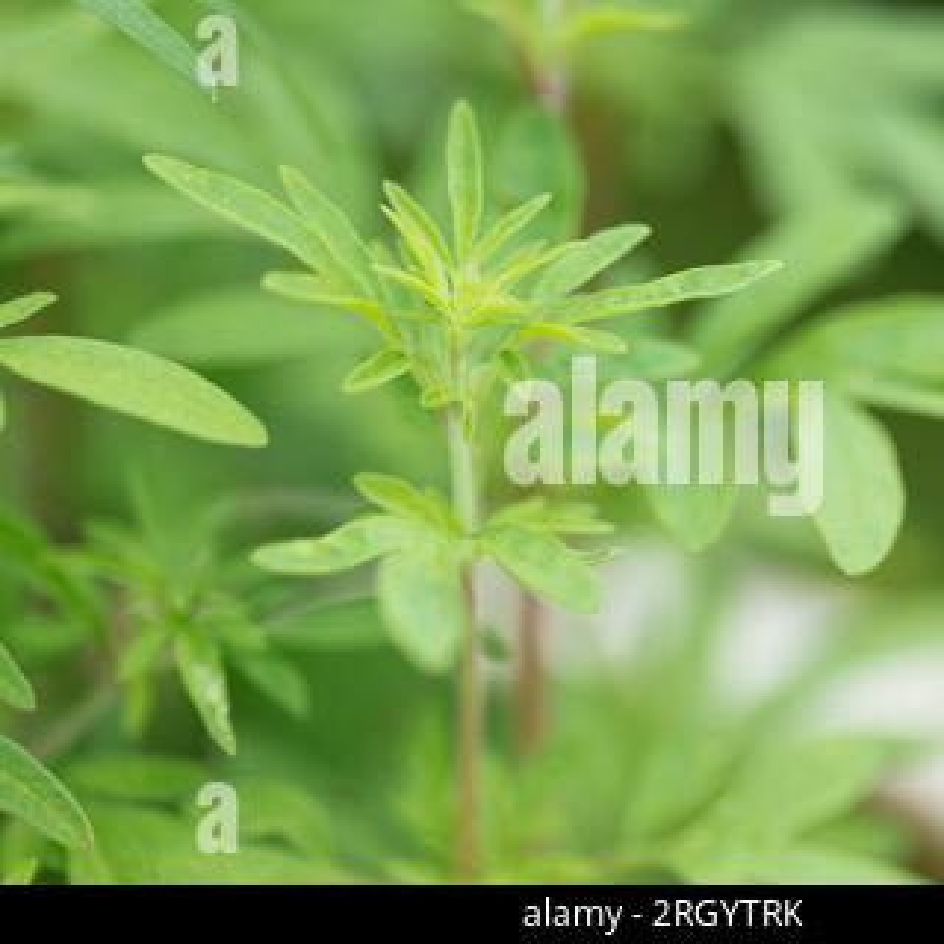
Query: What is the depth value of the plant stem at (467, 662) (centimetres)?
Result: about 31.3 centimetres
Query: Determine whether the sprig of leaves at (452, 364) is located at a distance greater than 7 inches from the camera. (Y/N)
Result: Y
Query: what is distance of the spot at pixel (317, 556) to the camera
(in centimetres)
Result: about 28.9 centimetres
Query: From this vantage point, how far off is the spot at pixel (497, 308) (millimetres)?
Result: about 297 millimetres
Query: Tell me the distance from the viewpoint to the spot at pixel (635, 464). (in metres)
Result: about 0.312 metres
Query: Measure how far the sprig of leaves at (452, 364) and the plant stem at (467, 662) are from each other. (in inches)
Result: about 1.2 inches
